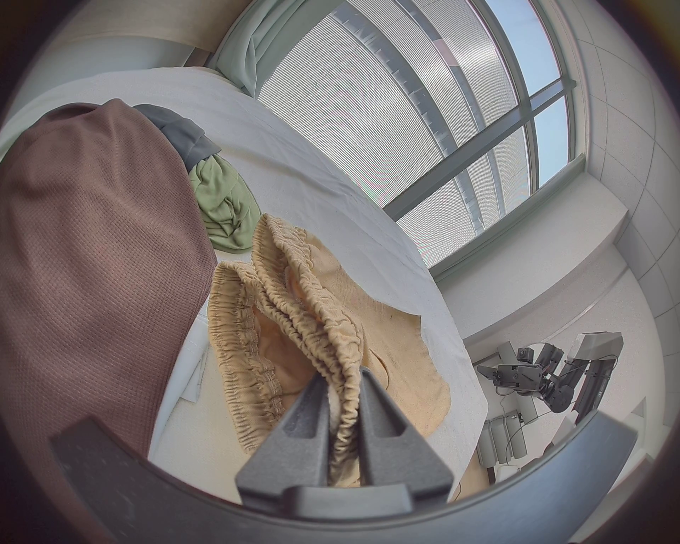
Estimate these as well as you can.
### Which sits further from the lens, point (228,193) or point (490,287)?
point (490,287)

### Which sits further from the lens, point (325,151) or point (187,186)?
point (325,151)

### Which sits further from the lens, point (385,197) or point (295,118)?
point (385,197)

